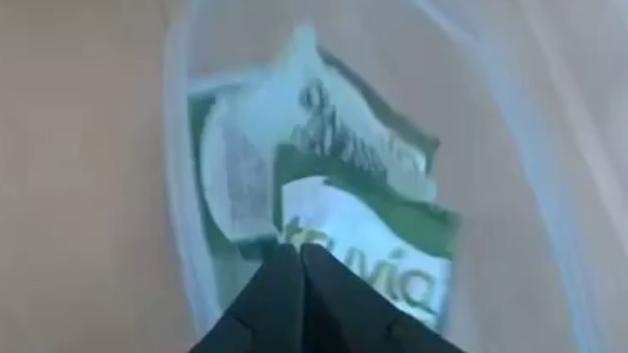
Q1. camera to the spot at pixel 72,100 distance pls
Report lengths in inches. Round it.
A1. 6

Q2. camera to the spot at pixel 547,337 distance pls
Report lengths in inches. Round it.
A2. 8

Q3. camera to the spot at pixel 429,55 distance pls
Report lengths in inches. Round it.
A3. 9

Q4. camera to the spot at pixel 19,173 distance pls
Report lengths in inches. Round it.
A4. 5

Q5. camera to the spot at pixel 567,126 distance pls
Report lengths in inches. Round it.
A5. 9

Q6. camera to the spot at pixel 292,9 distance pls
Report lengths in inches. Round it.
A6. 8

